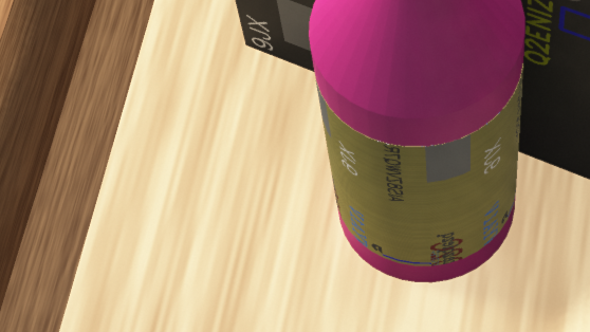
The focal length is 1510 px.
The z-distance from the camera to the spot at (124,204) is 23.4 inches.
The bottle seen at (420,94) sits 17.9 inches from the camera.
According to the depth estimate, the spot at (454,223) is 20.6 inches from the camera.
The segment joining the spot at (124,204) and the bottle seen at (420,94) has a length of 7.0 inches.
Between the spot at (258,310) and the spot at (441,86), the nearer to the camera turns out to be the spot at (441,86).
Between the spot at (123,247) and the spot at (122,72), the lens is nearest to the spot at (123,247).
